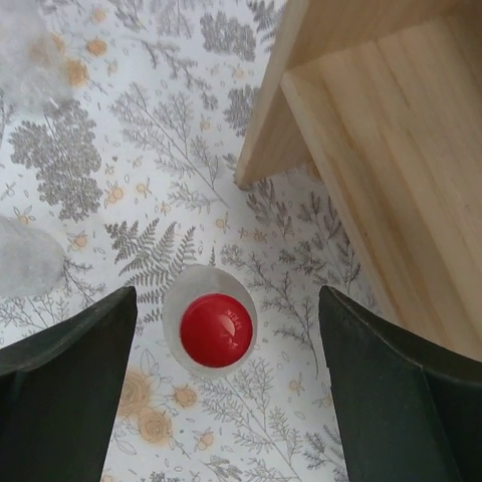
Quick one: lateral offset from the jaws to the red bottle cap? left 5 millimetres
